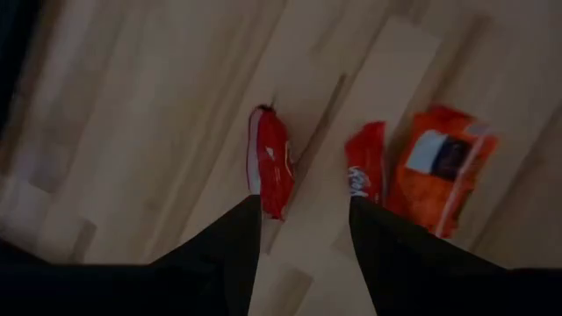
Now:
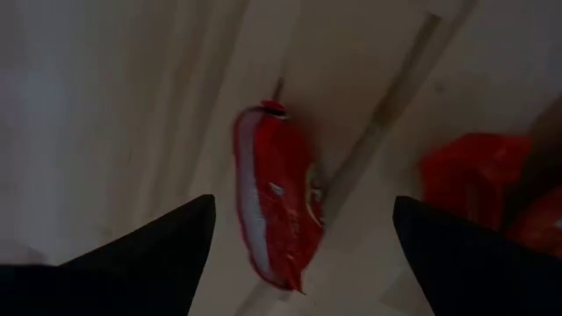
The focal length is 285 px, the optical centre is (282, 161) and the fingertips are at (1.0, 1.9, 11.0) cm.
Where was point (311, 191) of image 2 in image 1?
[287, 156]
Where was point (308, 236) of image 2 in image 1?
[285, 184]
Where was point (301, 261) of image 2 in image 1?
[282, 200]
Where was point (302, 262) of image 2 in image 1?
[282, 202]
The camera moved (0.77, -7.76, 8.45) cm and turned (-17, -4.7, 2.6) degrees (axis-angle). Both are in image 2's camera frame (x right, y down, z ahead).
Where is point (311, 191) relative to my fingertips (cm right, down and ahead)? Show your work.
Same point in image 1: (287, 156)
Lens distortion: small
With the camera's turn undone = (287, 156) rotated by (17, 4.7, -2.6) degrees = (309, 67)
Parallax in y = 67 - 191 = -124 px
Pixels from centre = 67 - 161 = -94 px
Depth = (focal length * move down - pixels from centre * move ahead) / parallax = (285 * (-7.76) - (-94) * 8.45) / (-124) = (-2211.6 - (-794.3)) / (-124) = -1417.3 / (-124) = 11.4 cm
Right of the camera = (x - centre x) * depth / focal length = (311 - 282) * 11.4 / 285 = 1.2 cm
Down from the camera = (y - centre y) * depth / focal length = (191 - 161) * 11.4 / 285 = 1.2 cm
Offset = (right, down, depth) - fingertips = (1.2, 1.2, 11.4) - (1.0, 1.9, 11.0) = (0.2, -0.7, 0.4) cm
Is that point where the fingertips would close? maybe
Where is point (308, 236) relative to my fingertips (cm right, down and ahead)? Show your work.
Same point in image 1: (285, 184)
Lens distortion: small
With the camera's turn undone = (285, 184) rotated by (17, 4.7, -2.6) degrees = (308, 98)
Parallax in y = 98 - 236 = -138 px
Pixels from centre = 98 - 161 = -63 px
Depth = (focal length * move down - pixels from centre * move ahead) / parallax = (285 * (-7.76) - (-63) * 8.45) / (-138) = (-2211.6 - (-532.35)) / (-138) = -1679.25 / (-138) = 12.2 cm
Right of the camera = (x - centre x) * depth / focal length = (308 - 282) * 12.2 / 285 = 1.1 cm
Down from the camera = (y - centre y) * depth / focal length = (236 - 161) * 12.2 / 285 = 3.2 cm
Offset = (right, down, depth) - fingertips = (1.1, 3.2, 12.2) - (1.0, 1.9, 11.0) = (0.1, 1.3, 1.2) cm
Is that point where the fingertips would close? maybe
